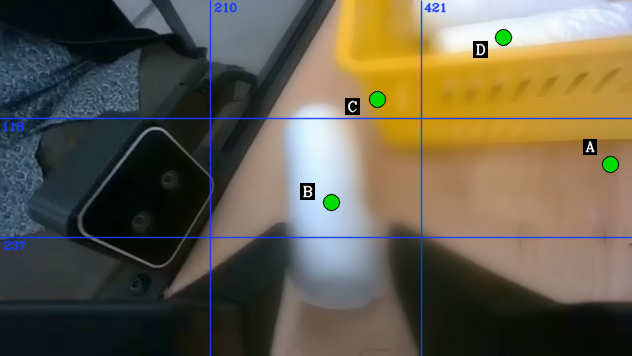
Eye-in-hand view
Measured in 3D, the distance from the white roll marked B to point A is 0.11 m.
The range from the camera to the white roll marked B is 0.11 m.
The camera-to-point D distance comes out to 0.13 m.
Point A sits 0.12 m from the camera.
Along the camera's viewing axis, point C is 0.11 m out.
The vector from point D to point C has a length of 0.07 m.
